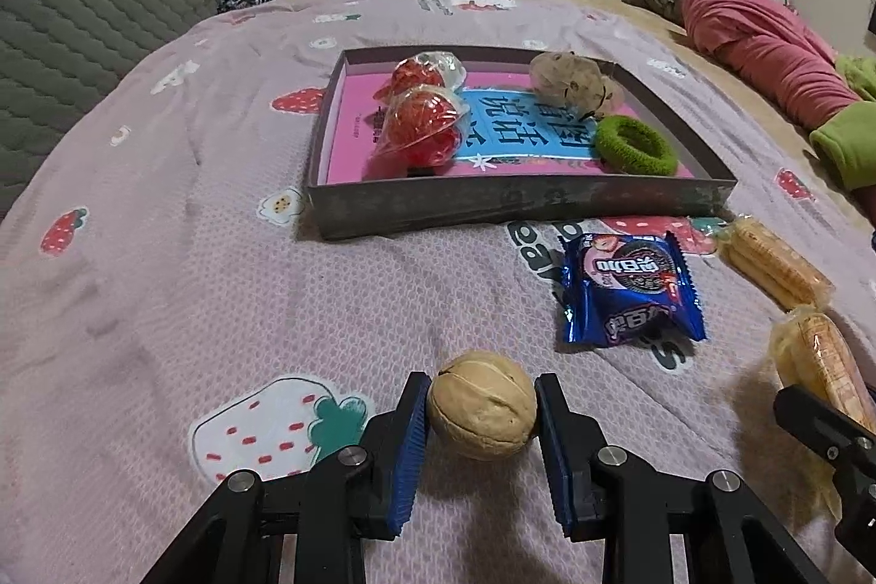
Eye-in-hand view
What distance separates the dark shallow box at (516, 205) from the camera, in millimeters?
219 mm.
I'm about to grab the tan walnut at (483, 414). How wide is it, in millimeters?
The tan walnut at (483, 414): about 31 mm.
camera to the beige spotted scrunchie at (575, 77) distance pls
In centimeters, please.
That's 28 cm.
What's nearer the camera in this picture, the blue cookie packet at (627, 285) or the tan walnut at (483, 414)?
The tan walnut is nearer the lens.
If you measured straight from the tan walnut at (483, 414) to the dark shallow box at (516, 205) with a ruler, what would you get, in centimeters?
approx 15 cm
